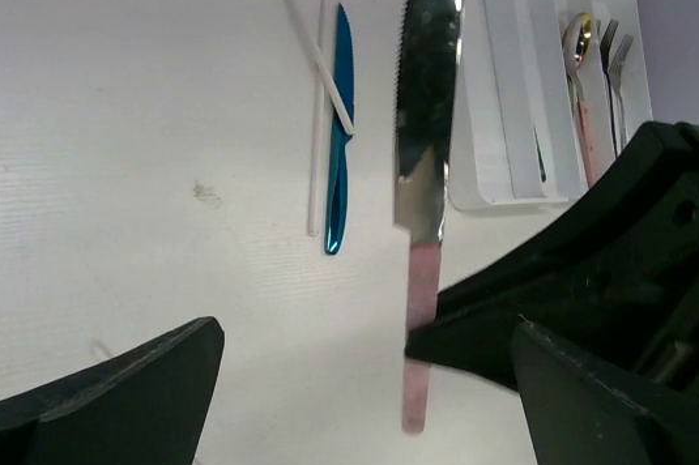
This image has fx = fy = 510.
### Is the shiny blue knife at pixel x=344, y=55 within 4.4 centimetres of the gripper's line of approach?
no

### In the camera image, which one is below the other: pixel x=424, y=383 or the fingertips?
pixel x=424, y=383

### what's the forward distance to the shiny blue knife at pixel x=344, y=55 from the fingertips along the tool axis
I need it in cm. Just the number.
33.5

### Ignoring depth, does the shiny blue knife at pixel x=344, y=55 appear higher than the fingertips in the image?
yes

